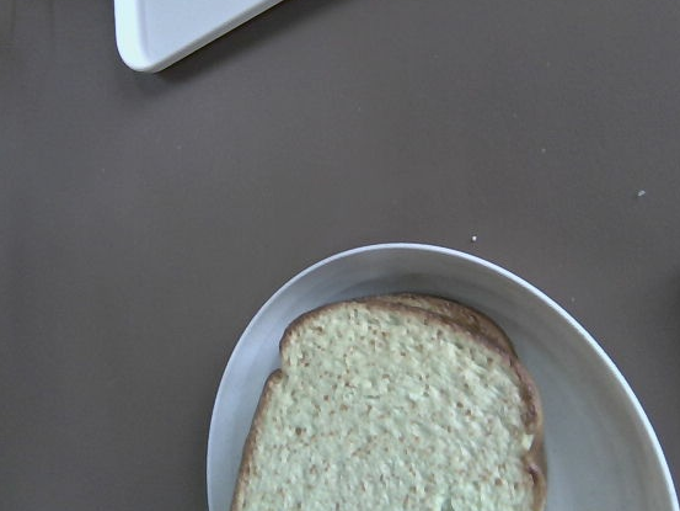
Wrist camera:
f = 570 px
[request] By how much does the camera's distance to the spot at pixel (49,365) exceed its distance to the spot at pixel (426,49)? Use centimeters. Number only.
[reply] 15.4
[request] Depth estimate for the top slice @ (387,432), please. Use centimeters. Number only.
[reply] 22.3
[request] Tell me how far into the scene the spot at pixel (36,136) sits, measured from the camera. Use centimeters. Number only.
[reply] 44.0
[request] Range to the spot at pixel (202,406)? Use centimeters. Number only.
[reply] 32.1
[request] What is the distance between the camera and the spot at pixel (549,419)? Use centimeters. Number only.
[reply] 21.4
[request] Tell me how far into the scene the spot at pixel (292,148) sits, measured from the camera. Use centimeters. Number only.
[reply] 29.6
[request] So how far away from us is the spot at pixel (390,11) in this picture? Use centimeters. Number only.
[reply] 26.7
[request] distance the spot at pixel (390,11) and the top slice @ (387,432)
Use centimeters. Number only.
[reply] 19.0
